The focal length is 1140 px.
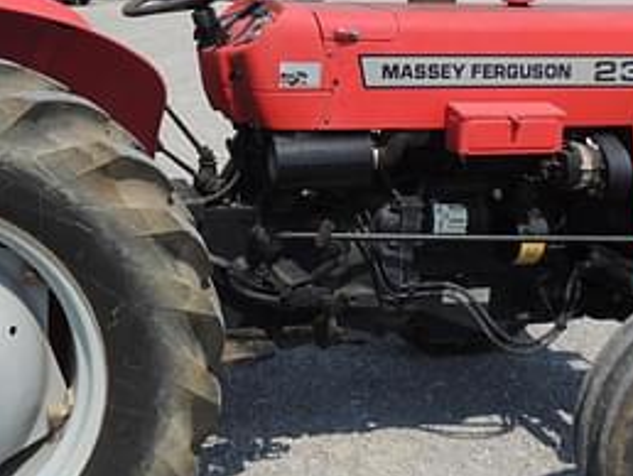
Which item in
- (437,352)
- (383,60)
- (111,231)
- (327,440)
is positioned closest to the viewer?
(111,231)

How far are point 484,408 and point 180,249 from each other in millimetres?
1818

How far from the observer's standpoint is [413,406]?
3.80 metres

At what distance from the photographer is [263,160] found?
10.0ft

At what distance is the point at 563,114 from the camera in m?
3.08

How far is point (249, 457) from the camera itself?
132 inches

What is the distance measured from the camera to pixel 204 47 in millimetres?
3107

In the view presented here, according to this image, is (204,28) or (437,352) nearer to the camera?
(204,28)

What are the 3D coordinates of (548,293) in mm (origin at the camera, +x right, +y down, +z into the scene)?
(666, 156, 3402)

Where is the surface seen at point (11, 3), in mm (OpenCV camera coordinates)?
(-703, -540, 2542)

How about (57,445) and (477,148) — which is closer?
(57,445)

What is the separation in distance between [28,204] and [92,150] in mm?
163

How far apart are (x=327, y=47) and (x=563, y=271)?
103 cm

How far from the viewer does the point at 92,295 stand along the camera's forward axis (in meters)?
2.24

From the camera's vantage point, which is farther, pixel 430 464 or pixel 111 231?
pixel 430 464

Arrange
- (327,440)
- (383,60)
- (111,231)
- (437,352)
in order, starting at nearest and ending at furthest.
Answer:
(111,231) < (383,60) < (327,440) < (437,352)

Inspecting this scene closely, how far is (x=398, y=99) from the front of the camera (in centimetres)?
298

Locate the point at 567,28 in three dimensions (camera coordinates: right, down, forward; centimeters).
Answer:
(66, -56, 308)

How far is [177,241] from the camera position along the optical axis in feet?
7.49

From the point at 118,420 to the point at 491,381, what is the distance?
6.54 feet

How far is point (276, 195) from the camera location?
307cm

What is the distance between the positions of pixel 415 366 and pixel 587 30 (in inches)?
57.9

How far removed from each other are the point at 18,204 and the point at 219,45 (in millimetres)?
1070
